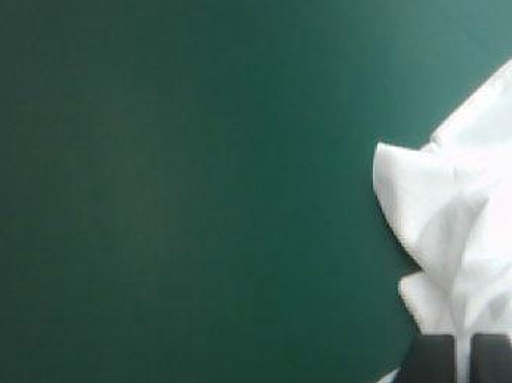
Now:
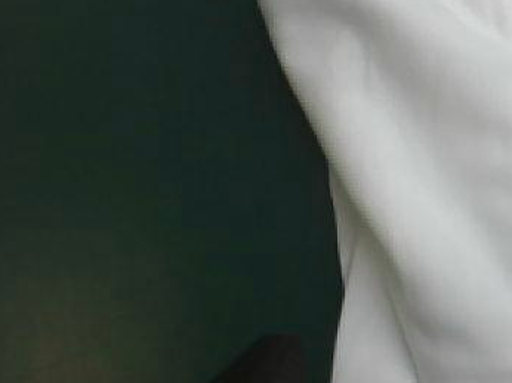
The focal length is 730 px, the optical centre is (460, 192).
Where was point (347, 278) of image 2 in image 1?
out of view
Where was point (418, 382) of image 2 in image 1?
out of view
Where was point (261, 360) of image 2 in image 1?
on the gripper
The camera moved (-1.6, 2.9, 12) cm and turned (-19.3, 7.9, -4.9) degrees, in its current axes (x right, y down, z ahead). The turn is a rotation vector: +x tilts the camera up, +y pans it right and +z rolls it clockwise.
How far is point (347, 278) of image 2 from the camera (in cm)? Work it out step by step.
Match in image 1: out of view, so can't triangulate
Depth ≈ 20.3 cm
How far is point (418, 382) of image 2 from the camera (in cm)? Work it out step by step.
Match in image 1: out of view, so can't triangulate
Depth ≈ 19.2 cm
